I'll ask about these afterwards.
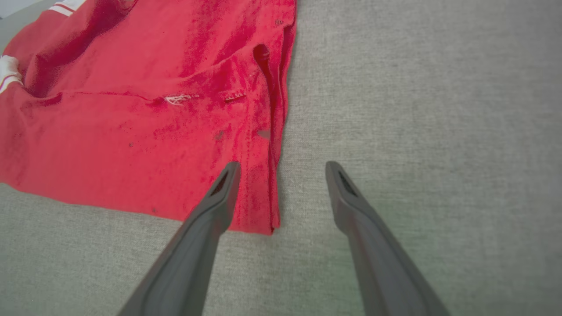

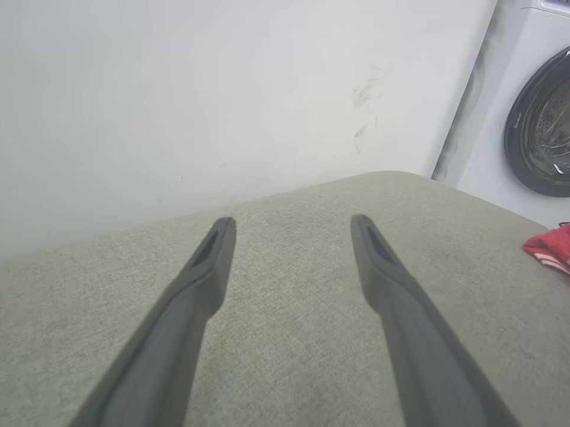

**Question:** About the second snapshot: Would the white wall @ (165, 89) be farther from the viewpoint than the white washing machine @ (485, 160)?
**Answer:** No

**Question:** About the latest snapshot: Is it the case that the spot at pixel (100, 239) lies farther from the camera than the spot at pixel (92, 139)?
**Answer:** No

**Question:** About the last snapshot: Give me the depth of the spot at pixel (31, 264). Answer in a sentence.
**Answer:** It's about 243 mm away.

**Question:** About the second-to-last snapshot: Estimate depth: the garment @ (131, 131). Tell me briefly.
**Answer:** 165 mm or so.

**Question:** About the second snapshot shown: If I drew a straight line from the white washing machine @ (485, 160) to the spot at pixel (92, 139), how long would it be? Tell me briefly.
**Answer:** Just about 1067 mm.

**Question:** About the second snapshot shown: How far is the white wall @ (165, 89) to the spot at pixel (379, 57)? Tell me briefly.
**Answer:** Roughly 463 mm.

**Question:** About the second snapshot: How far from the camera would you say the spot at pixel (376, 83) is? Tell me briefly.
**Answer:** 648 mm from the camera.

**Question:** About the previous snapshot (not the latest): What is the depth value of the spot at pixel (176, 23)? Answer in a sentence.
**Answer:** I'd say 198 mm.

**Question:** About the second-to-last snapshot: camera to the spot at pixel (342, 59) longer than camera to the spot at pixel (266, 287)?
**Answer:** Yes

